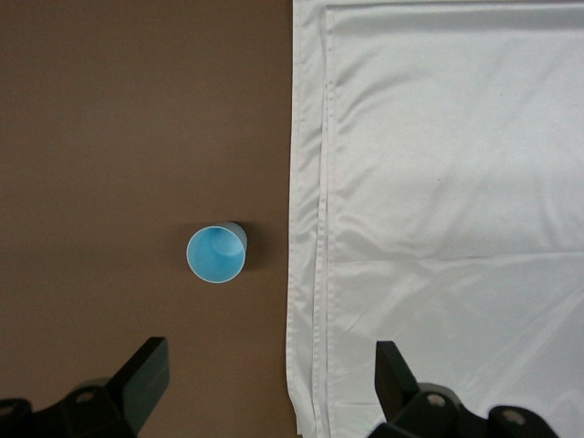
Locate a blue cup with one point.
(216, 254)
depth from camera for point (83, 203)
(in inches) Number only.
20.9
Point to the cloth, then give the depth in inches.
(438, 182), 20.2 inches
